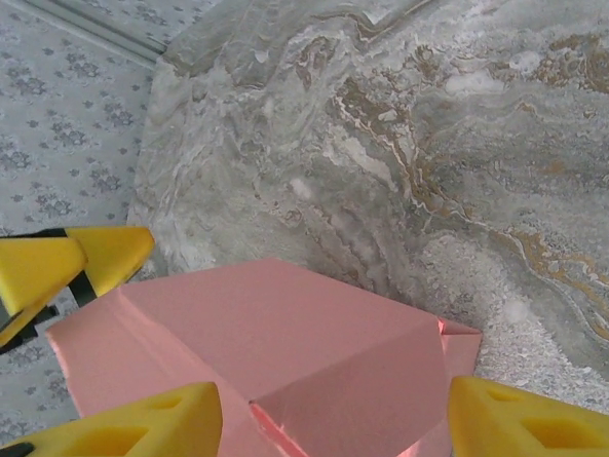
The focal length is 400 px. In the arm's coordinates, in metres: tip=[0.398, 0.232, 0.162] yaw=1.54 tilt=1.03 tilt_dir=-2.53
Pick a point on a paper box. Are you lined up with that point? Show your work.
Paper box: at (332, 374)
Spot straight below the gripper: (545, 383)
Offset right in the picture ~ -0.035 m
Offset up in the picture ~ 0.006 m
Picture right, in the arm's axes = (cos(yaw), sin(yaw)) = (cos(1.54), sin(1.54)) = (0.031, 1.000)
Picture up, in the arm's axes = (-sin(yaw), cos(yaw)) = (-1.000, 0.031)
Move = offset right * picture right + offset up * picture up = -0.035 * (0.031, 1.000) + 0.006 * (-1.000, 0.031) = (-0.007, -0.035) m
Goal = tip + move = (0.398, 0.232) + (-0.007, -0.035) = (0.391, 0.197) m
Length of the move = sqrt((-0.007)**2 + (-0.035)**2) = 0.036 m
Lined up (within 0.02 m)? 0.036 >= 0.02, so no
